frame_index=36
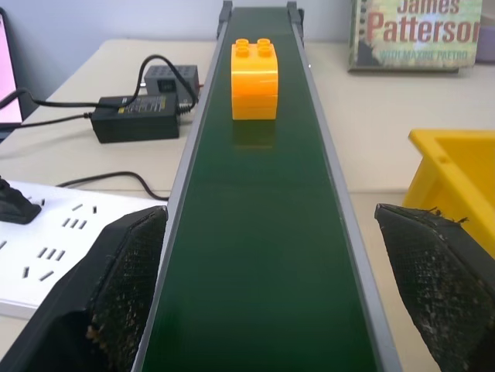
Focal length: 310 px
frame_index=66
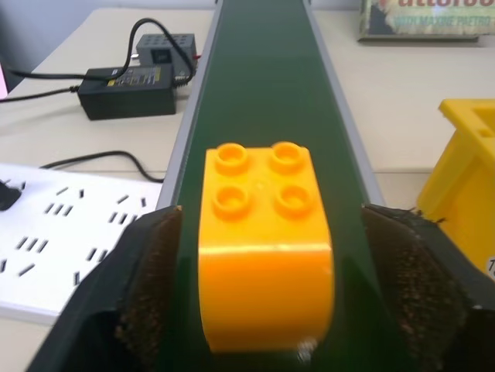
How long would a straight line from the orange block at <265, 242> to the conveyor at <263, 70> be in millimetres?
160 mm
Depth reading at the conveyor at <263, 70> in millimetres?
207 mm
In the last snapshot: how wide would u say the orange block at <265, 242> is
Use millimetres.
33 mm
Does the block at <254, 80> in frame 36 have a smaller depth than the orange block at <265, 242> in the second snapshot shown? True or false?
false
